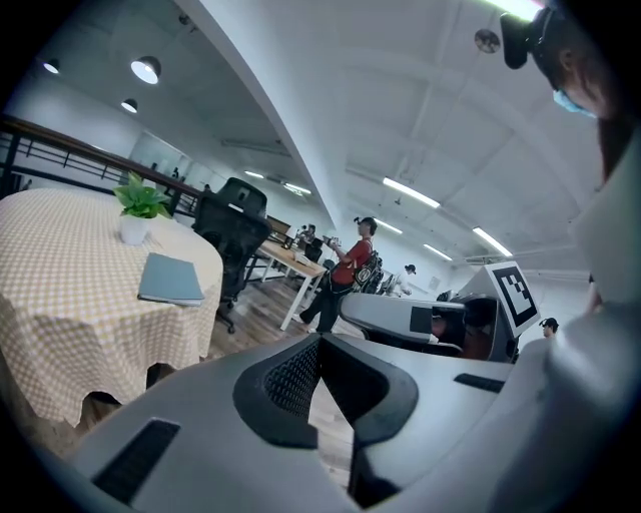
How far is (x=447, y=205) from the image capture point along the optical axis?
127.73 inches

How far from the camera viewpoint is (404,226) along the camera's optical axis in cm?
529.5

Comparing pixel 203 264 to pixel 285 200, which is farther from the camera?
pixel 285 200

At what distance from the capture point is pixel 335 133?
248.7 centimetres

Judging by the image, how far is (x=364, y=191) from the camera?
180.28 inches

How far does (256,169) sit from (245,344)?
256.70 inches

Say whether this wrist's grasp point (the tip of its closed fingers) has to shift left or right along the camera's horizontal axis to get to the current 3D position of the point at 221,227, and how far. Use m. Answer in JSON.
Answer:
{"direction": "left", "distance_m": 0.645}

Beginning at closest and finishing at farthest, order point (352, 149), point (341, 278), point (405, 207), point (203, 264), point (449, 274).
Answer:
point (203, 264), point (341, 278), point (352, 149), point (405, 207), point (449, 274)

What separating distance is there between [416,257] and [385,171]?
3682 millimetres

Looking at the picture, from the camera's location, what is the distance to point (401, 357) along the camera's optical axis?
0.065 m

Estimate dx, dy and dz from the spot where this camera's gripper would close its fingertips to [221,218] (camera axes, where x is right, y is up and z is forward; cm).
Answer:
(-62.5, 30.2, 73.0)

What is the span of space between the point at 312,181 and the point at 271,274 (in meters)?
2.053

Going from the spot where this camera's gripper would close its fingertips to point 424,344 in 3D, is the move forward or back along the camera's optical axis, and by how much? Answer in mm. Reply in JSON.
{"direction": "back", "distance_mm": 22}

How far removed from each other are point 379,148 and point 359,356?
386.4 cm

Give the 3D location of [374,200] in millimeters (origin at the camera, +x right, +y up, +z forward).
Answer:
(1868, 1988, 4867)

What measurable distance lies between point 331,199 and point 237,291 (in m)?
3.747

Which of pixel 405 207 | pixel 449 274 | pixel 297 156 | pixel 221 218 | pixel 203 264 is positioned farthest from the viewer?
pixel 449 274

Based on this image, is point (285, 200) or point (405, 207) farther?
point (285, 200)

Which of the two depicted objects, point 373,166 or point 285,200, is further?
point 285,200

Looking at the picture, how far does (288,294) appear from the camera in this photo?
267.2 centimetres

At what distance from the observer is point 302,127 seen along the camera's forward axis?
171.7 centimetres

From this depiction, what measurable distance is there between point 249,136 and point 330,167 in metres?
3.005

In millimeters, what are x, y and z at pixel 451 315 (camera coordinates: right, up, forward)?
(100, -43, 90)

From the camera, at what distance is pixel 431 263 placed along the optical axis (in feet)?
17.650

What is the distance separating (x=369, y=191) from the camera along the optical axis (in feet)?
14.609

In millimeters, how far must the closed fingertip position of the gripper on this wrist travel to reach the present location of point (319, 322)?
1779

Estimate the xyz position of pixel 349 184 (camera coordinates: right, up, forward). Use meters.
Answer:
(0.949, 2.400, 4.594)
